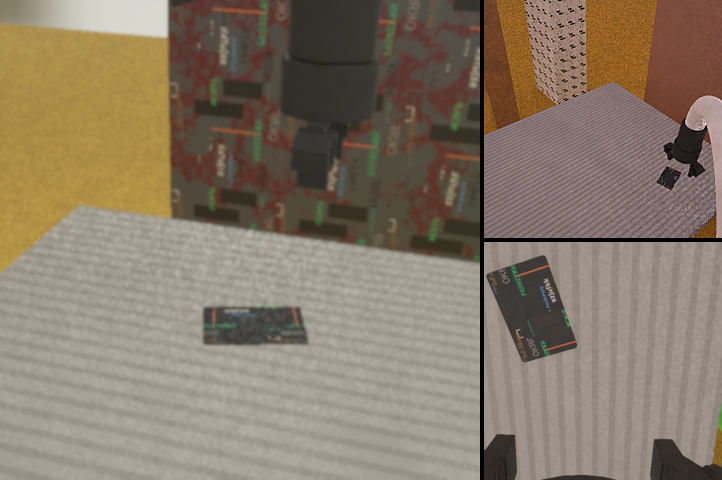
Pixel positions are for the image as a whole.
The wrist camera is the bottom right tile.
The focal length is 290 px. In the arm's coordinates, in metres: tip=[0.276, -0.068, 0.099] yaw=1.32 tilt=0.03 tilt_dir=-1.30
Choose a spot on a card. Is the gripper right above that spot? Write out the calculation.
Card: at (532, 309)
Spot straight below the gripper: (591, 352)
Error right in the picture ≈ -0.052 m
Error up in the picture ≈ 0.039 m
Picture right, in the arm's axes = (cos(yaw), sin(yaw)) = (cos(1.32), sin(1.32)) = (0.248, 0.969)
Picture up, in the arm's axes = (-sin(yaw), cos(yaw)) = (-0.969, 0.248)
Move = error right × picture right + error up × picture up = -0.052 × (0.248, 0.969) + 0.039 × (-0.969, 0.248) = (-0.051, -0.041) m
Target = tip + move = (0.276, -0.068) + (-0.051, -0.041) = (0.225, -0.109) m
Distance to move = √((-0.051)² + (-0.041)²) = 0.065 m
Lined up (within 0.02 m)? 0.065 ≥ 0.02, so no
